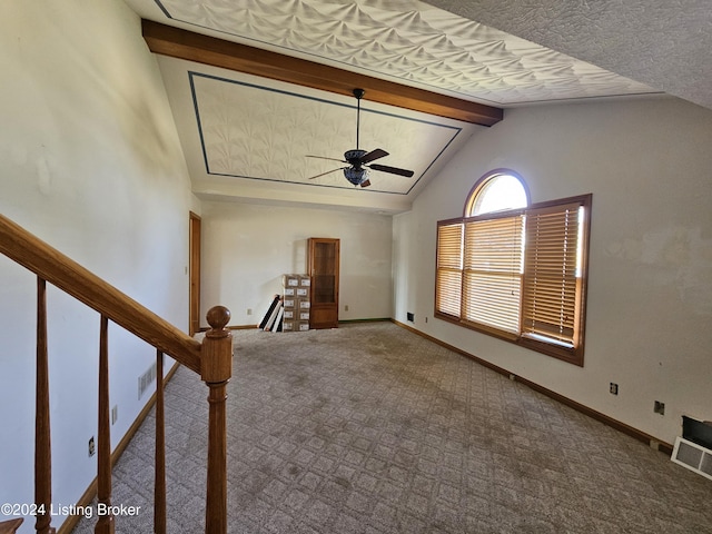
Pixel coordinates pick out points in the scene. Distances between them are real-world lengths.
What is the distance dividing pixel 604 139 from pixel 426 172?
2.57 meters

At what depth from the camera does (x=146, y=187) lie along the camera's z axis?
8.50 feet

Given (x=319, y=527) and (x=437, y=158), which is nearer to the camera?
(x=319, y=527)

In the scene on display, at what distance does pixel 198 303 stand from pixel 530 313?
5.43 meters

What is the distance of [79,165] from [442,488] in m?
2.93

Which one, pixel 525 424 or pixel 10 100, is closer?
pixel 10 100

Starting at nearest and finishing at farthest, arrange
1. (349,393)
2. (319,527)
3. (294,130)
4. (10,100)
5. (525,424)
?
(10,100) → (319,527) → (525,424) → (349,393) → (294,130)

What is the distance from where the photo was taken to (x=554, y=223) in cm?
311

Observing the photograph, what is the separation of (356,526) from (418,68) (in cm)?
344

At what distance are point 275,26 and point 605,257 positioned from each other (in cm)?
349

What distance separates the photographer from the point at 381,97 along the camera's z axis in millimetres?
3248

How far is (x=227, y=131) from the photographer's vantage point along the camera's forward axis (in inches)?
147

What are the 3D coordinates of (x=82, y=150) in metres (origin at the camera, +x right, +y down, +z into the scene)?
(-1.58, -0.67, 1.65)

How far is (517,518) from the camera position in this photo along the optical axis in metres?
1.64

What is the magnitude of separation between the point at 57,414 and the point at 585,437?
366 cm

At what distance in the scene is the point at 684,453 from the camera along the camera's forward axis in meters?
2.12

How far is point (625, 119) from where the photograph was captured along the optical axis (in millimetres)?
2533

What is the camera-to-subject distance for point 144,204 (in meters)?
2.54

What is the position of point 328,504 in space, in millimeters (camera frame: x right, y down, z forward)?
(-163, 1424, 1709)

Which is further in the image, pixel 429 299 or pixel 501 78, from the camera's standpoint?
pixel 429 299

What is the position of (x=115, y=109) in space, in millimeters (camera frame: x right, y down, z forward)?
(-1691, -1106, 2002)

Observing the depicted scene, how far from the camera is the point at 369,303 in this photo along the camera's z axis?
263 inches

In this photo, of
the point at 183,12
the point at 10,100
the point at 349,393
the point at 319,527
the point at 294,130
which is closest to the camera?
the point at 10,100
